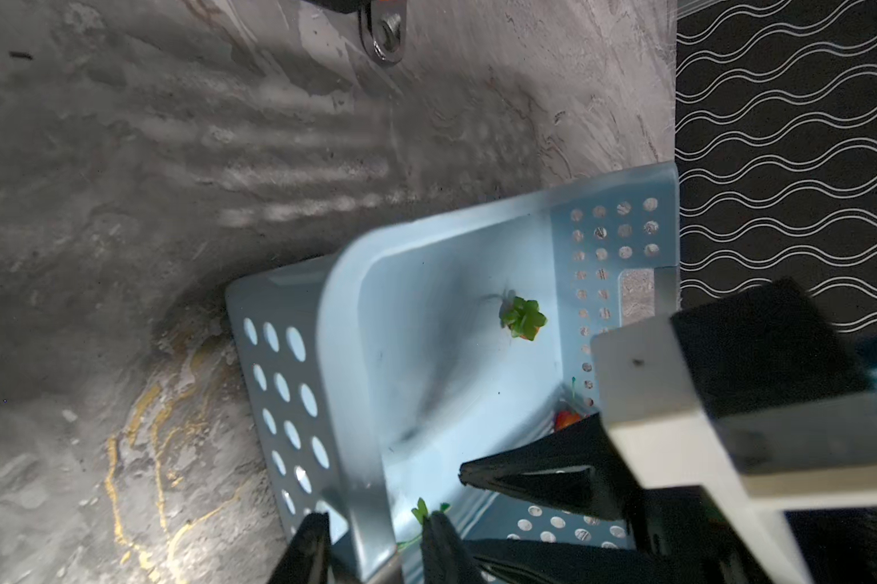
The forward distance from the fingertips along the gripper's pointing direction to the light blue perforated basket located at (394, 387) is 102 millimeters.
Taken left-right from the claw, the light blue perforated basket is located 6 millimeters right.
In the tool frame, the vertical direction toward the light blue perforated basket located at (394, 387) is down.
